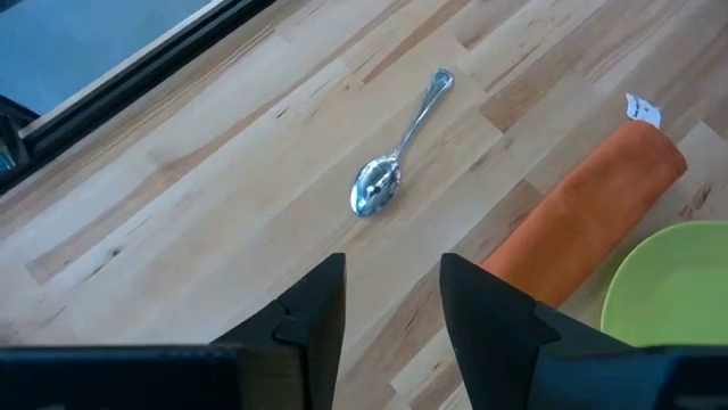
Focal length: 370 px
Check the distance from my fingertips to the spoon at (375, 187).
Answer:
~24.4 centimetres
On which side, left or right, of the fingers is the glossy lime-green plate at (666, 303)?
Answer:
right
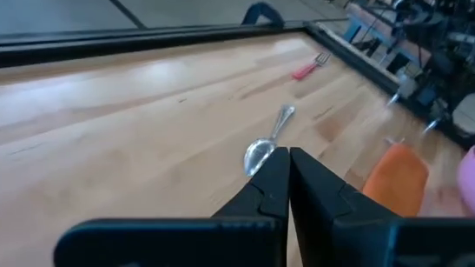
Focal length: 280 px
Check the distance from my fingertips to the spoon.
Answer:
~23.8 centimetres
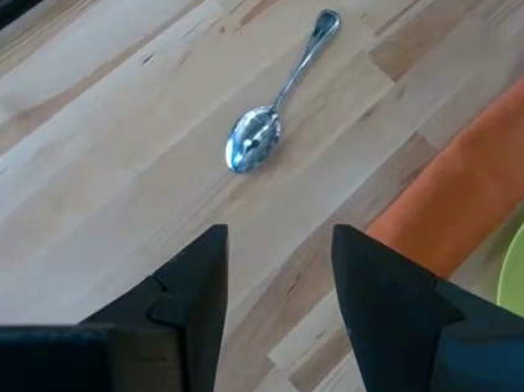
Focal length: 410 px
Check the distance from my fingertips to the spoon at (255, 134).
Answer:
~24.6 centimetres
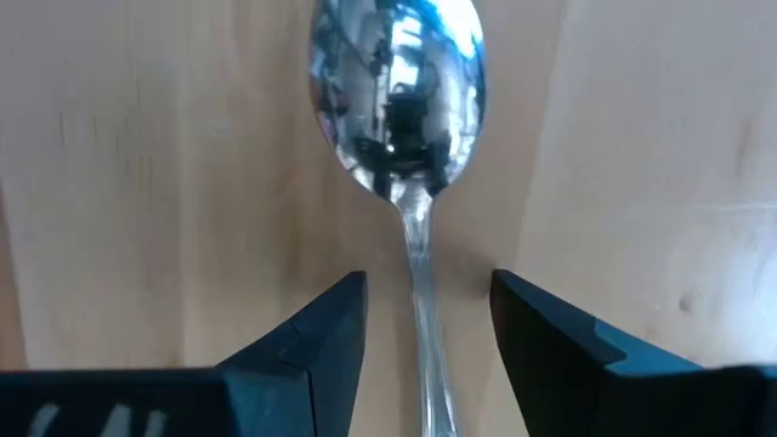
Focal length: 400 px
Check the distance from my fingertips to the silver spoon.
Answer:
~5.6 centimetres
